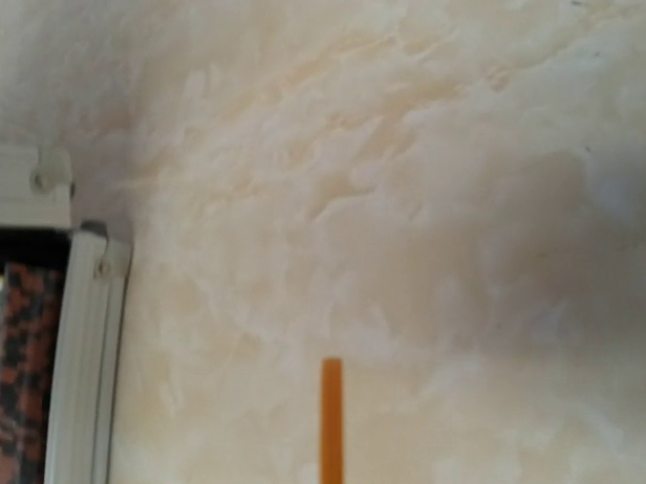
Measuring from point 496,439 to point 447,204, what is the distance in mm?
76

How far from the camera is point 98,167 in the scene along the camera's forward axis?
0.881ft

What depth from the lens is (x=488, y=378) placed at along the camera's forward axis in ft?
0.51

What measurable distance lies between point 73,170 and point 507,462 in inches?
10.08

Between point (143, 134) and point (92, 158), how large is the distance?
3.9 centimetres

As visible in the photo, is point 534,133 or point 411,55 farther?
point 411,55

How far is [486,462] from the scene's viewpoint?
0.15 metres

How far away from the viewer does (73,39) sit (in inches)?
12.23

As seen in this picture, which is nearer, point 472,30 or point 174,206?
point 472,30

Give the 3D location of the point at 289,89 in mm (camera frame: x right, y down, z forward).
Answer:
(-14, -63, 216)

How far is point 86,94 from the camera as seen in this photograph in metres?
0.29

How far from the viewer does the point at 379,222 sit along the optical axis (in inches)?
7.28

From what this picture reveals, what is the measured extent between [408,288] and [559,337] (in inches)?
2.00

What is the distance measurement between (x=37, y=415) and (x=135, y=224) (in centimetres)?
9.7

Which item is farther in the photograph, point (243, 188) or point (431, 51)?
point (243, 188)

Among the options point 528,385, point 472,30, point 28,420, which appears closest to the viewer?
point 528,385

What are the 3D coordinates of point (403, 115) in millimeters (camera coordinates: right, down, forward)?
(29, -45, 188)

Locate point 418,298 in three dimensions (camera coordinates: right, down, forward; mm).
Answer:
(31, 18, 173)

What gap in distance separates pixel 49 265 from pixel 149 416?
0.08 metres

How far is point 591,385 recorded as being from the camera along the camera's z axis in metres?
0.14

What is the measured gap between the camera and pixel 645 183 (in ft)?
0.47

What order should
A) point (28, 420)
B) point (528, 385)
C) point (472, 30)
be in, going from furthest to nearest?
point (28, 420)
point (472, 30)
point (528, 385)

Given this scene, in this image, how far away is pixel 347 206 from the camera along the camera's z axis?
0.19 meters
